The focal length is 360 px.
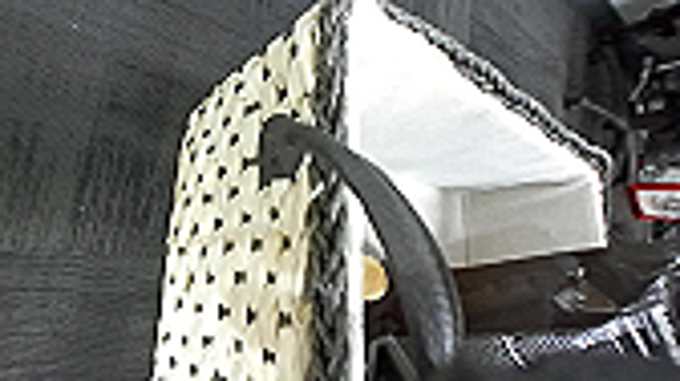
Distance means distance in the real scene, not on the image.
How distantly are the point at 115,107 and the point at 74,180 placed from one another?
0.120m

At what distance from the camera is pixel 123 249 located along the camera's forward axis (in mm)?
541

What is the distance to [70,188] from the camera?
1.648 feet

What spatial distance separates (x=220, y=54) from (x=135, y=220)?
31.7 cm

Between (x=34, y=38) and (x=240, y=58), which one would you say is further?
(x=240, y=58)

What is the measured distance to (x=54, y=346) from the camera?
0.491 meters

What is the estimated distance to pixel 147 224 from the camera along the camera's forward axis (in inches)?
22.13

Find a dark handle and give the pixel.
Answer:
(390,233)

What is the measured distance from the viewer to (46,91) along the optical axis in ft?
1.592

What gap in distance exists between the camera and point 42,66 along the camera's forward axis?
482 mm

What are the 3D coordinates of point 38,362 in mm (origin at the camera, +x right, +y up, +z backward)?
(-396, -216, -480)

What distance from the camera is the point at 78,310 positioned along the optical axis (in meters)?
0.508

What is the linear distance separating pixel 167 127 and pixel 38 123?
16.3 cm

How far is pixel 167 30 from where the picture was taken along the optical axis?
58.1cm

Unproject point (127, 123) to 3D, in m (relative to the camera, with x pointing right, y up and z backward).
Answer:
(-0.314, 0.116, -0.545)

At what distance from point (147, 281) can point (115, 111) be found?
262 mm
